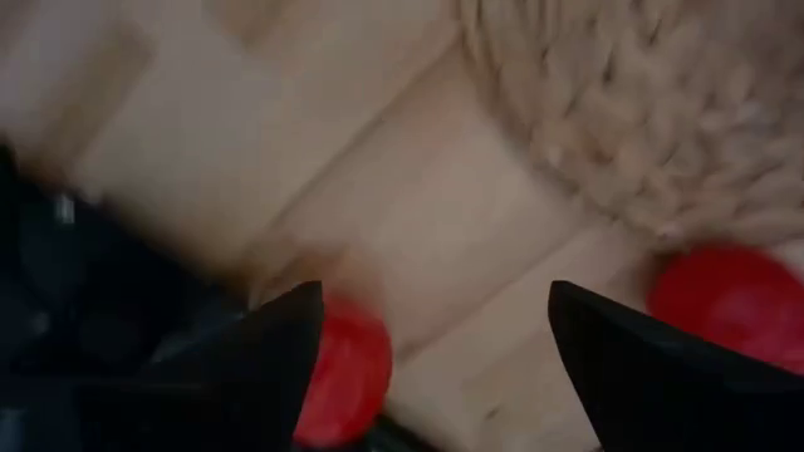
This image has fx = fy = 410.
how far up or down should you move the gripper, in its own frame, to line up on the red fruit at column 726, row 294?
Down 53 mm
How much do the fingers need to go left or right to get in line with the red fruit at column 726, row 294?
Right 167 mm
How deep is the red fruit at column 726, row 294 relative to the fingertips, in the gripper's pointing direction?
100 mm
